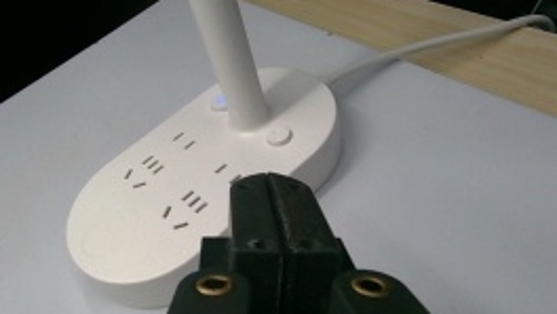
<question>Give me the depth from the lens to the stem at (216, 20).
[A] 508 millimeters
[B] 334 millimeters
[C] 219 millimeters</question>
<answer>C</answer>
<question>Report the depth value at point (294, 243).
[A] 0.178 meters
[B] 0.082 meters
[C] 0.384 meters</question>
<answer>B</answer>
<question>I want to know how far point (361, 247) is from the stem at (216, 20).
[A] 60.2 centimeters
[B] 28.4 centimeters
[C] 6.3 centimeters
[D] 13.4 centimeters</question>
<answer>D</answer>
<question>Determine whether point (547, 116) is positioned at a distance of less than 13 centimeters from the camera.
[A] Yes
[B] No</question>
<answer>B</answer>
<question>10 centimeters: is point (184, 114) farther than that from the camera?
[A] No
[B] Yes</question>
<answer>B</answer>
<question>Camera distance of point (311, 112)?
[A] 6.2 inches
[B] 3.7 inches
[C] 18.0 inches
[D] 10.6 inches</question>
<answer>D</answer>
